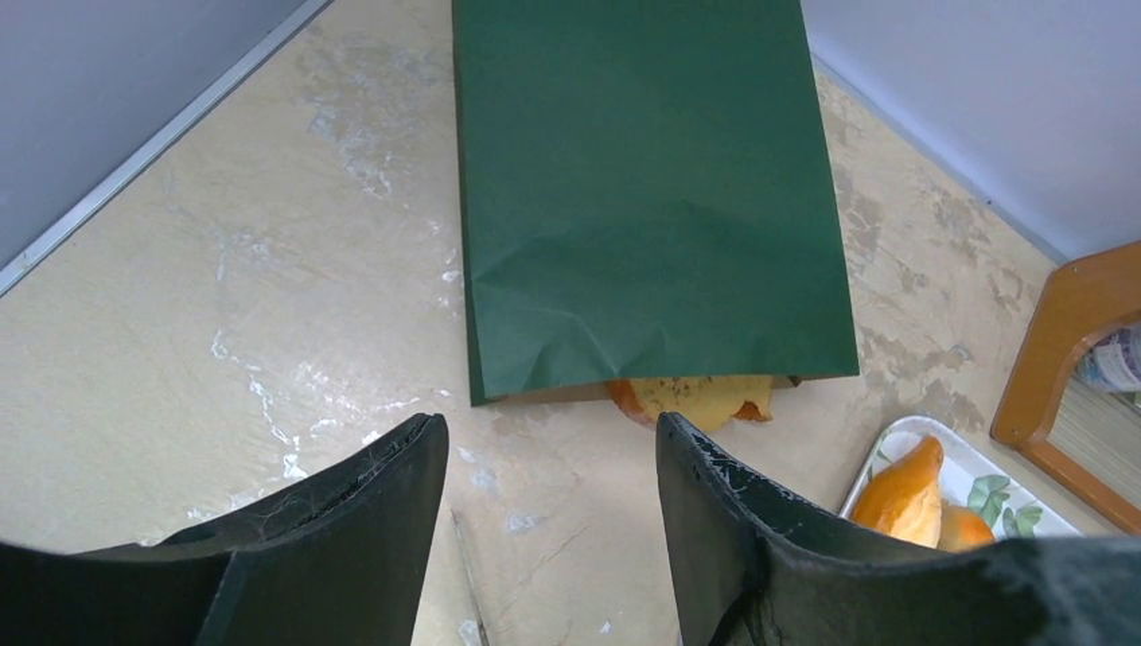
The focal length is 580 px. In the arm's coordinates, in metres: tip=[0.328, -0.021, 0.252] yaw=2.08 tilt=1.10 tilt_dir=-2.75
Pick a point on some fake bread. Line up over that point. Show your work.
Fake bread: at (711, 400)
Spot straight below the gripper: (478, 453)
Error right in the image ~ 0.152 m
Error up in the image ~ 0.036 m
Image right, in the arm's axes = (cos(yaw), sin(yaw)) = (cos(2.08), sin(2.08)) = (-0.487, 0.873)
Image up, in the arm's axes = (-sin(yaw), cos(yaw)) = (-0.873, -0.487)
Move = error right * image right + error up * image up = 0.152 * (-0.487, 0.873) + 0.036 * (-0.873, -0.487) = (-0.105, 0.115) m
Target = tip + move = (0.328, -0.021) + (-0.105, 0.115) = (0.223, 0.094) m
Distance to move = sqrt((-0.105)**2 + 0.115**2) = 0.156 m
Lined up before moving (within 0.02 m)? 0.156 >= 0.02, so no
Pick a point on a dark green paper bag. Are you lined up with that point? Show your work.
Dark green paper bag: at (655, 249)
Spot straight below the gripper: (478, 453)
Error right in the image ~ 0.090 m
Error up in the image ~ 0.114 m
Image right, in the arm's axes = (cos(yaw), sin(yaw)) = (cos(2.08), sin(2.08)) = (-0.487, 0.873)
Image up, in the arm's axes = (-sin(yaw), cos(yaw)) = (-0.873, -0.487)
Move = error right * image right + error up * image up = 0.090 * (-0.487, 0.873) + 0.114 * (-0.873, -0.487) = (-0.143, 0.023) m
Target = tip + move = (0.328, -0.021) + (-0.143, 0.023) = (0.185, 0.002) m
Distance to move = sqrt((-0.143)**2 + 0.023**2) = 0.145 m
Lined up (within 0.02 m)? 0.145 >= 0.02, so no
